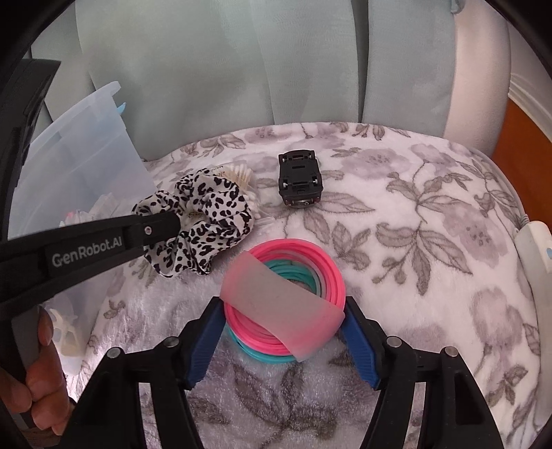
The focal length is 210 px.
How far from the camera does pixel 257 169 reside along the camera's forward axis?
0.713 feet

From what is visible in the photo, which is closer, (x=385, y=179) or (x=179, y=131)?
(x=385, y=179)

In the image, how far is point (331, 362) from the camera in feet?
0.326

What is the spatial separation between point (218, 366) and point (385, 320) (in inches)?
4.04

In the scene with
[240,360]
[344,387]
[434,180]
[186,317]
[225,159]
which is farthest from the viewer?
[225,159]

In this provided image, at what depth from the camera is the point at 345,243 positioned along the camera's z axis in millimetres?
142

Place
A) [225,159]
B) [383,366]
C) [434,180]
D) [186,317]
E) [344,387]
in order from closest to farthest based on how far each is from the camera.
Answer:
[383,366] < [344,387] < [186,317] < [434,180] < [225,159]

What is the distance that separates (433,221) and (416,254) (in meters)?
0.039

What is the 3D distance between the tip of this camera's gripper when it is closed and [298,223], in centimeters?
6.2

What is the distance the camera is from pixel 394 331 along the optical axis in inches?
3.93

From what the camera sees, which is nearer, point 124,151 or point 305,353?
point 305,353

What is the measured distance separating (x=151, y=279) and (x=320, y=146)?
224mm

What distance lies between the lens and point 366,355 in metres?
0.072

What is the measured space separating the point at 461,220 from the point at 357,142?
147mm

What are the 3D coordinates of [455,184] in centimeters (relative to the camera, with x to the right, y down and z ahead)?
(17.5, -5.9, 15.2)

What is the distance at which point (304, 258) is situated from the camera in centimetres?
11.8

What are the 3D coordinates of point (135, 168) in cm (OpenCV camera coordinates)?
(-16.5, -8.6, 19.1)

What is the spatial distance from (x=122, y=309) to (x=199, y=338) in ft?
0.426

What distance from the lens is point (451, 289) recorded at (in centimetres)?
10.2

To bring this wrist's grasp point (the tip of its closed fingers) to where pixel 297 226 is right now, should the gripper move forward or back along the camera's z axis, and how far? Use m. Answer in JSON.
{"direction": "forward", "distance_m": 0.031}

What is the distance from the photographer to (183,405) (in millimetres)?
45

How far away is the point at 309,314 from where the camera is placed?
0.094m

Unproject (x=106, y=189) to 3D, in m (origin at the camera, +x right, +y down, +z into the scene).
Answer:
(-0.175, -0.054, 0.156)

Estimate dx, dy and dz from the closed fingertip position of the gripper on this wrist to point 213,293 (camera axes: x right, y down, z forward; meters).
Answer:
(-0.048, -0.002, 0.012)

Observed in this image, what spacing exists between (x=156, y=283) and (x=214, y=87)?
241 millimetres

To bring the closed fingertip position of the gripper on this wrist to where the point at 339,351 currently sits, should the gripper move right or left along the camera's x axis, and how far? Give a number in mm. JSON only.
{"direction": "right", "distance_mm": 32}

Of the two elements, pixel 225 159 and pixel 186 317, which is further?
pixel 225 159
